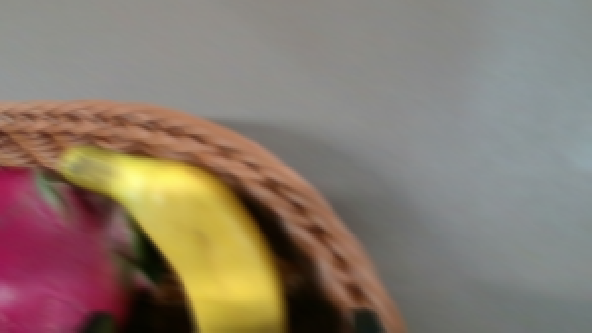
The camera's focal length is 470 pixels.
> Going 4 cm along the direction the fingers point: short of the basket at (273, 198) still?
no
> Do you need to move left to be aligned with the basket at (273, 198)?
no
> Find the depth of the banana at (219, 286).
17.6 cm
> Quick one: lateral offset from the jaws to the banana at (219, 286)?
0.6 cm left
